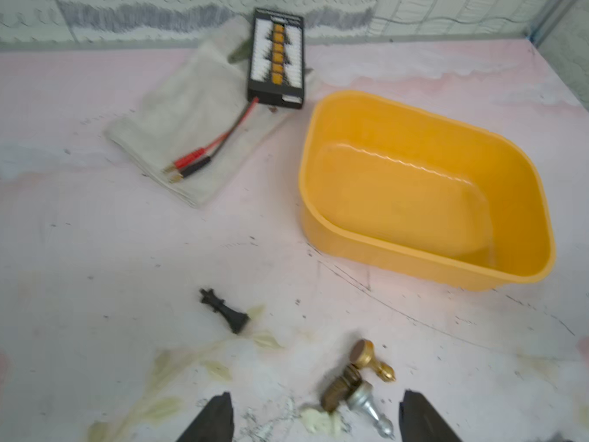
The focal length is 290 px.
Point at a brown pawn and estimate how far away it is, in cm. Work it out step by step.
Position in the image: (361, 356)
Opposite edges: (355, 345), (383, 381)
Size in pixels = sqrt((383 - 355)^2 + (381 - 345)^2) = 46 px
Physical size ≈ 3.8 cm
Distance = focal length * physical size / size in pixels = 290 * 3.8 / 46 = 24.0 cm
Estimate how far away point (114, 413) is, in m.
0.21
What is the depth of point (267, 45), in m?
0.36
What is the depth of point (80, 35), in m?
0.35
